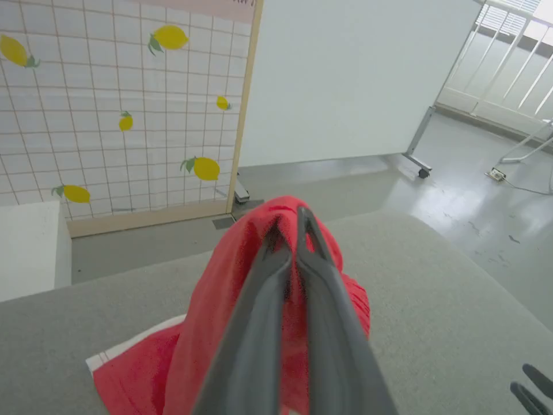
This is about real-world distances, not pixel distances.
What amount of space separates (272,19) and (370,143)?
0.82 metres

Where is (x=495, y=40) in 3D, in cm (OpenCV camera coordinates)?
(207.3, -158.4, 247.7)

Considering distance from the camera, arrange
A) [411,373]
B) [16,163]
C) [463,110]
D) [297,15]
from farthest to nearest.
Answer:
1. [463,110]
2. [297,15]
3. [16,163]
4. [411,373]

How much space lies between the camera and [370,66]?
1102 millimetres

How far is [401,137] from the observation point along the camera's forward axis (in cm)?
151.4

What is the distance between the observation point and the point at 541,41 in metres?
2.31

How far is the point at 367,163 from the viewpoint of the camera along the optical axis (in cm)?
158.4

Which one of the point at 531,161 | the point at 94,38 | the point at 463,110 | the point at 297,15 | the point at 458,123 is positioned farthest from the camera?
the point at 463,110

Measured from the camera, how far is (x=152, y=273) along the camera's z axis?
0.38 metres

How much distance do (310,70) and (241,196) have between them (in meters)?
0.52

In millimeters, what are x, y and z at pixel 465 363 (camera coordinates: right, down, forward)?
(248, 206, 360)

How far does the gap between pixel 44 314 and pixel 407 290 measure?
478 mm

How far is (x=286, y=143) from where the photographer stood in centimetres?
116.4

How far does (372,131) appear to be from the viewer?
1364 millimetres

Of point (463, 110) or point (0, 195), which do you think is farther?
point (463, 110)

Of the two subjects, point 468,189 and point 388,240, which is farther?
point 468,189

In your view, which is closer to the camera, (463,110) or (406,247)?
(406,247)

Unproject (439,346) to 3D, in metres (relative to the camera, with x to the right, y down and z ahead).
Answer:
(0.218, 0.186, 0.370)

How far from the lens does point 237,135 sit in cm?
81.4

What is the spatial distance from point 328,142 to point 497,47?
2.55 meters

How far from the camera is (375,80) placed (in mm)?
1165

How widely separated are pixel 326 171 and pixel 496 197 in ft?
3.65

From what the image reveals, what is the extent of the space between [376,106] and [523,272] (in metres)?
0.98
